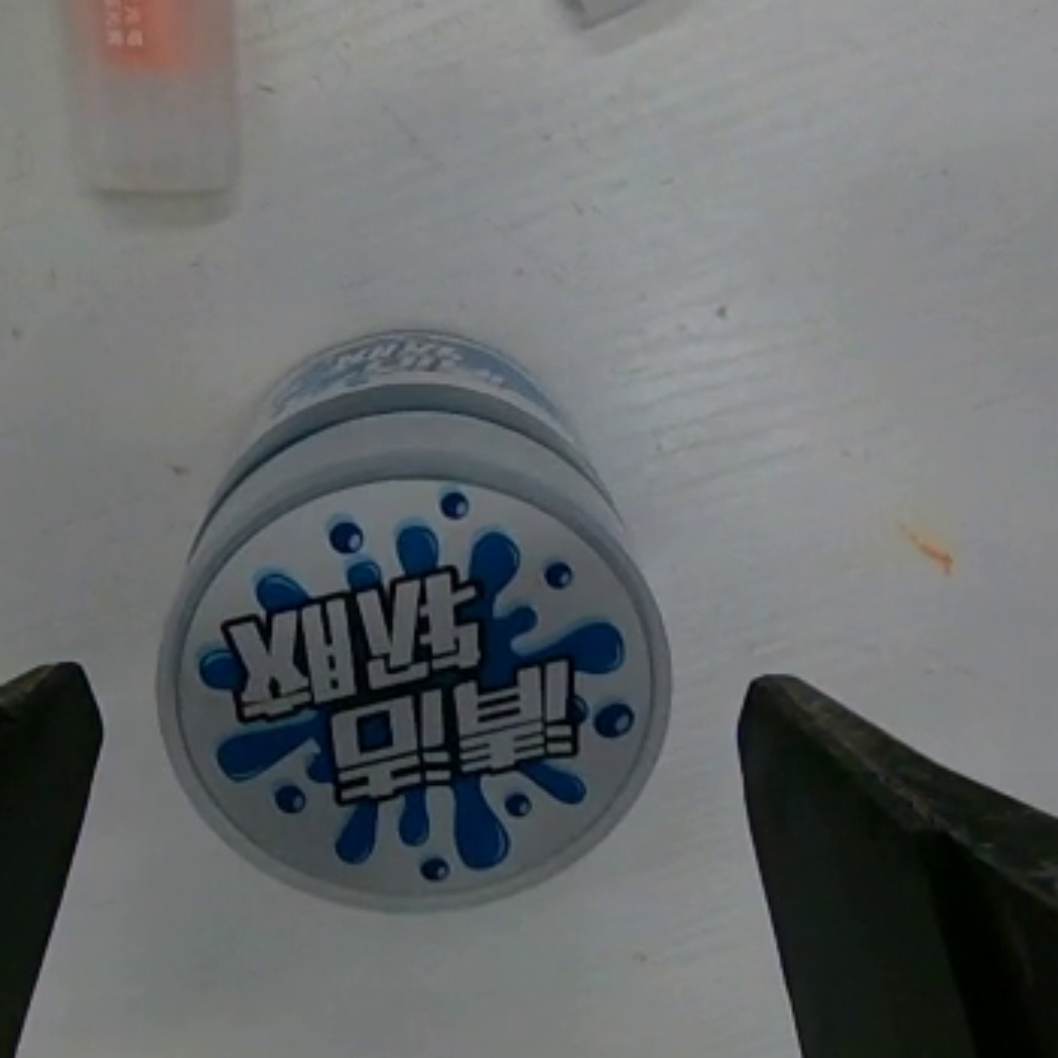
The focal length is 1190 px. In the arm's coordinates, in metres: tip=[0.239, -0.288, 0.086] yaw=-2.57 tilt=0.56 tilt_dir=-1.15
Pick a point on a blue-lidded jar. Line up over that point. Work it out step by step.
Blue-lidded jar: at (412, 681)
Spot straight below the gripper: (412, 698)
Offset right in the picture ~ 0.000 m
Offset up in the picture ~ 0.004 m
Picture right, in the arm's axes = (cos(yaw), sin(yaw)) = (cos(-2.57), sin(-2.57)) = (-0.841, -0.541)
Picture up, in the arm's axes = (-sin(yaw), cos(yaw)) = (0.541, -0.841)
Move = offset right * picture right + offset up * picture up = 0.000 * (-0.841, -0.541) + 0.004 * (0.541, -0.841) = (0.002, -0.003) m
Goal = tip + move = (0.239, -0.288) + (0.002, -0.003) = (0.241, -0.291) m
Length of the move = sqrt(0.002**2 + (-0.003)**2) = 0.004 m
Lined up to begin with (within 0.02 m)? 0.004 < 0.02, so yes
